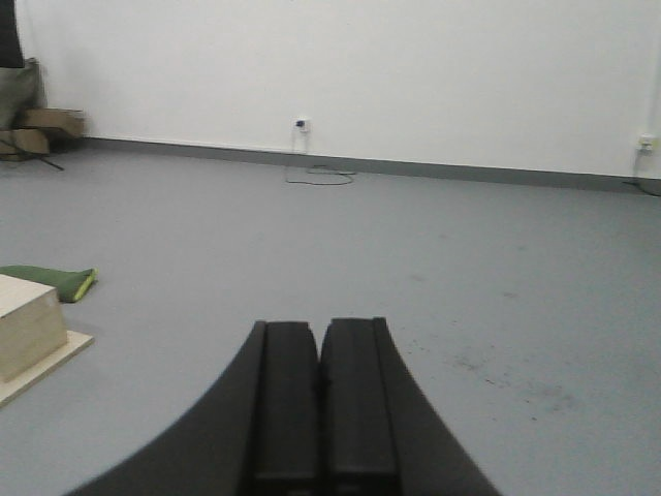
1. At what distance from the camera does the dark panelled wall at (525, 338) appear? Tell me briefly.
This photo doesn't show any dark panelled wall.
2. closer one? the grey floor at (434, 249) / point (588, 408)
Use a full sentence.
When the grey floor at (434, 249) and point (588, 408) are compared by distance to the camera, the closer is point (588, 408).
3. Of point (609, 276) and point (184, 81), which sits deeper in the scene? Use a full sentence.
Between point (609, 276) and point (184, 81), the greater distance from the camera belongs to point (184, 81).
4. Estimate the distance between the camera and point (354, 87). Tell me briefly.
Point (354, 87) lies at roughly 3.30 m from the camera.
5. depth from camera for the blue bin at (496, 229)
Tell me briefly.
I can't see the blue bin here.
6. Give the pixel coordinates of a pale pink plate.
I can't tell, because I don't see any pale pink plate.
